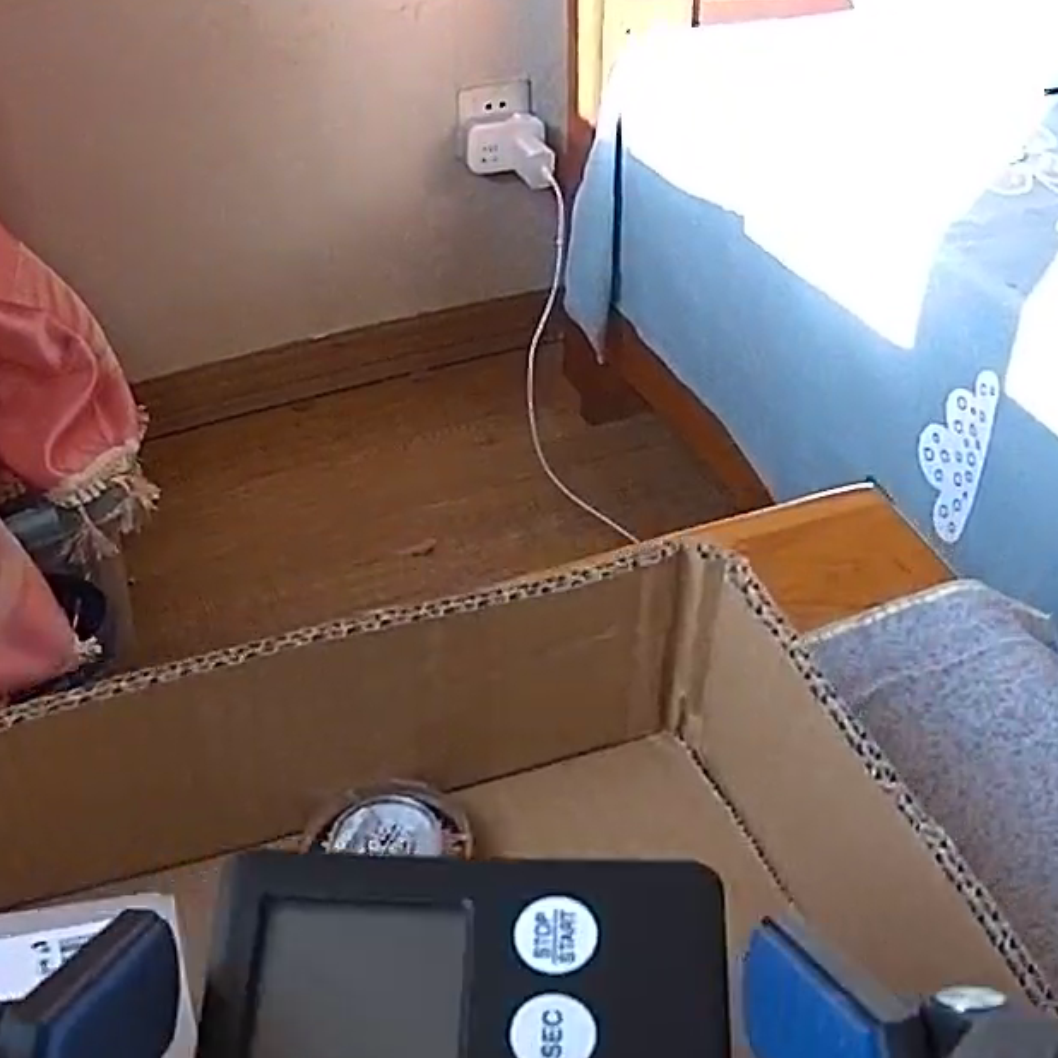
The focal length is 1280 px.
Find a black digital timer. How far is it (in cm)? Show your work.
Location: (499, 1050)
Endpoints: (200, 1040), (730, 1051)
Size in the image = sqrt((730 - 200)^2 + (1051 - 1040)^2) = 530 px
Real size ≈ 6.1 cm
Distance from the camera = focal length * real size / size in the image = 1280 * 6.1 / 530 = 14.7 cm
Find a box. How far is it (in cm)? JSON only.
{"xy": [632, 701], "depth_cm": 32.5}
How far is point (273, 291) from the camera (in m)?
1.378
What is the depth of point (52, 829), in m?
0.282
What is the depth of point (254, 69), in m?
1.210
